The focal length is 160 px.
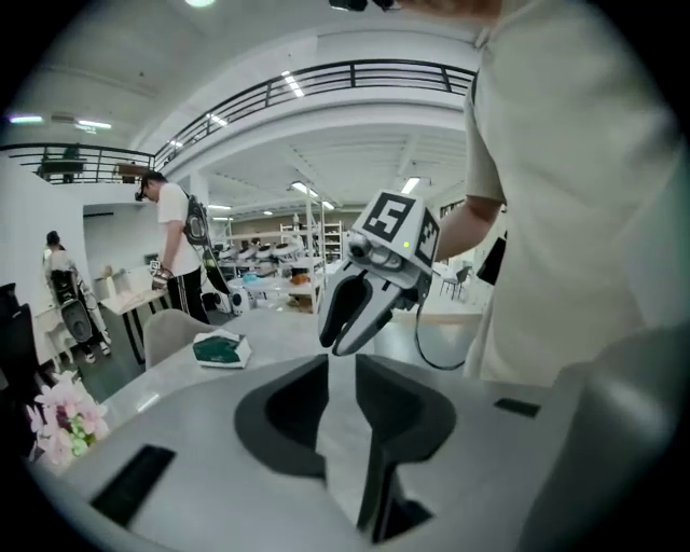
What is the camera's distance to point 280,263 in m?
2.088

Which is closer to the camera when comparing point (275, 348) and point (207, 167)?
point (275, 348)

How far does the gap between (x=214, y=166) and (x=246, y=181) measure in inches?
63.21

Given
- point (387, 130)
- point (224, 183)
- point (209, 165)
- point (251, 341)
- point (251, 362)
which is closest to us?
point (251, 362)

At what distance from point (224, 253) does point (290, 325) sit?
94.87 inches

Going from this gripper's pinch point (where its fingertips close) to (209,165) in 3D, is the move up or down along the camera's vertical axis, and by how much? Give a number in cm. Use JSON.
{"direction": "up", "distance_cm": 180.8}

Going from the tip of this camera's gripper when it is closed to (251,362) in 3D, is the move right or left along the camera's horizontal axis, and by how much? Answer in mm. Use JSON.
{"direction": "left", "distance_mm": 296}

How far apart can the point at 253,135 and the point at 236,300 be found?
2325mm

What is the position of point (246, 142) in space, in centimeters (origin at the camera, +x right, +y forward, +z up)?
(-131.9, 164.5, 180.8)

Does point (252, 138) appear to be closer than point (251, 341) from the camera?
No

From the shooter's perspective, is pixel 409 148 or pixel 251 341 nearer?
pixel 251 341

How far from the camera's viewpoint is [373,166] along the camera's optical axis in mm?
3051

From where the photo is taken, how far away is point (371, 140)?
210.0 cm

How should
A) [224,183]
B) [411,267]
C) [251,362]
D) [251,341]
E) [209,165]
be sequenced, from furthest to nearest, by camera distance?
[224,183]
[209,165]
[251,341]
[251,362]
[411,267]

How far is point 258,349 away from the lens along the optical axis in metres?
0.500

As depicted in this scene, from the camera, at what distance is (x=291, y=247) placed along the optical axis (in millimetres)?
2239

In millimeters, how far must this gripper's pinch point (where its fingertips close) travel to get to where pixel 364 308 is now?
68

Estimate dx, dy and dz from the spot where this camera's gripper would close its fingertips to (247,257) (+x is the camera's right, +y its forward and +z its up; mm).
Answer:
(-1486, 2176, 334)

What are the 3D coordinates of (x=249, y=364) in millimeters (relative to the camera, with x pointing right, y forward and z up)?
(-291, 426, -279)

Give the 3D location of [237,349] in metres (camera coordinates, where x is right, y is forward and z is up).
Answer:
(-0.313, 0.407, -0.222)

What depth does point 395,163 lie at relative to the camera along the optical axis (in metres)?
2.813

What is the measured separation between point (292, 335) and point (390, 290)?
536 mm

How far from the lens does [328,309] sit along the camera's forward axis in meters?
0.211

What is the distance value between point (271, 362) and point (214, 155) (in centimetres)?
305.3

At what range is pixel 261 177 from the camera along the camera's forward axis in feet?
10.808

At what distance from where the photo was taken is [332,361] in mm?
466

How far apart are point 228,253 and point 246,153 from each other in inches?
61.55
